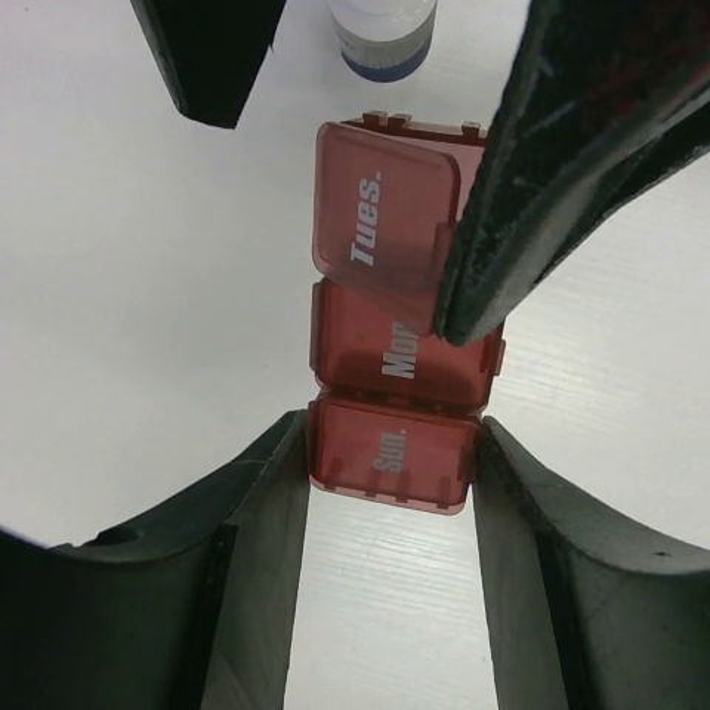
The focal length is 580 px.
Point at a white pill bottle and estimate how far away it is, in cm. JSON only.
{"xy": [383, 33], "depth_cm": 25.0}
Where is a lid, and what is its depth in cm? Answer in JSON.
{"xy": [383, 454], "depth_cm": 13.4}
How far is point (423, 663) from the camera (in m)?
0.36
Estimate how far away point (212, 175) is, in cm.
31.9
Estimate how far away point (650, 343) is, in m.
0.33
